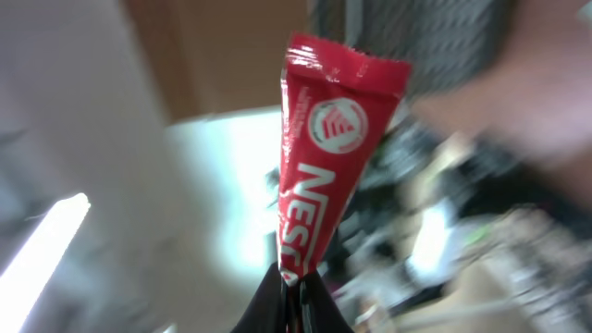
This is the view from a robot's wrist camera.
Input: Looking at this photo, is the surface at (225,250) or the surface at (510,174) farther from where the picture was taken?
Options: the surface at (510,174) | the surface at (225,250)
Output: the surface at (225,250)
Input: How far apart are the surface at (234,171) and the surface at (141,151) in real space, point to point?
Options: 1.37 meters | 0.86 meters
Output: 0.86 meters
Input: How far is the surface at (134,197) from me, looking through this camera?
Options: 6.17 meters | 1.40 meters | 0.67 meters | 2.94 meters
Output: 2.94 meters
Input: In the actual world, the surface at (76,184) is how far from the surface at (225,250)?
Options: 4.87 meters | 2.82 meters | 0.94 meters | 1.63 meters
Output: 1.63 meters
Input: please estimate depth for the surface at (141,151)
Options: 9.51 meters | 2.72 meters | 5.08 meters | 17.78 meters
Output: 2.72 meters
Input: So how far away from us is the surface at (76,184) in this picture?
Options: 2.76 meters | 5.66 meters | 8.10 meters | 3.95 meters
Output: 2.76 meters
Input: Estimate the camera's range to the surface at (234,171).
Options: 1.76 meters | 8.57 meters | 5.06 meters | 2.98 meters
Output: 2.98 meters
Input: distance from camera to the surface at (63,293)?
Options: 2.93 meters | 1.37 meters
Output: 2.93 meters
